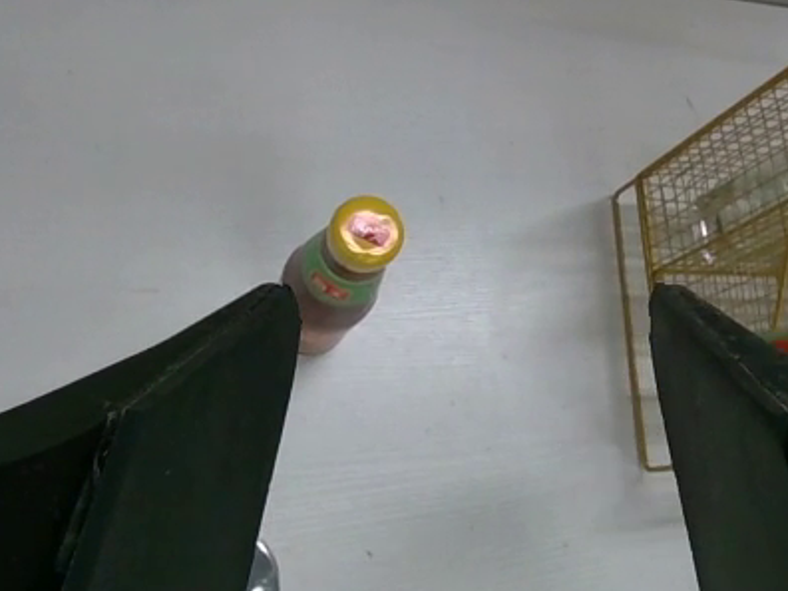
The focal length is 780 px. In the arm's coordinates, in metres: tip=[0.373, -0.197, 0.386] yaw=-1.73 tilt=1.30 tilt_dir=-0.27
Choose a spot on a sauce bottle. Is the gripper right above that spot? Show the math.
Sauce bottle: at (335, 269)
Going straight down, the gripper lands at: (264, 461)
Gap right in the image ~ 0.007 m
Gap up in the image ~ 0.073 m
Image right, in the arm's axes = (cos(yaw), sin(yaw)) = (cos(-1.73), sin(-1.73)) = (-0.159, -0.987)
Image up, in the arm's axes = (-sin(yaw), cos(yaw)) = (0.987, -0.159)
Move = gap right * image right + gap up * image up = 0.007 * (-0.159, -0.987) + 0.073 * (0.987, -0.159) = (0.071, -0.019) m
Goal = tip + move = (0.373, -0.197) + (0.071, -0.019) = (0.444, -0.216) m
Length of the move = sqrt(0.071**2 + (-0.019)**2) = 0.073 m
Lined up (within 0.02 m)? 0.073 >= 0.02, so no
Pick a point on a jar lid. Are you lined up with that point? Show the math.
Jar lid: at (367, 229)
Going straight down, the gripper lands at: (264, 461)
Gap right in the image ~ 0.015 m
Gap up in the image ~ 0.083 m
Image right, in the arm's axes = (cos(yaw), sin(yaw)) = (cos(-1.73), sin(-1.73)) = (-0.159, -0.987)
Image up, in the arm's axes = (-sin(yaw), cos(yaw)) = (0.987, -0.159)
Move = gap right * image right + gap up * image up = 0.015 * (-0.159, -0.987) + 0.083 * (0.987, -0.159) = (0.080, -0.028) m
Goal = tip + move = (0.373, -0.197) + (0.080, -0.028) = (0.453, -0.225) m
Length of the move = sqrt(0.080**2 + (-0.028)**2) = 0.085 m
Lined up (within 0.02 m)? 0.085 >= 0.02, so no
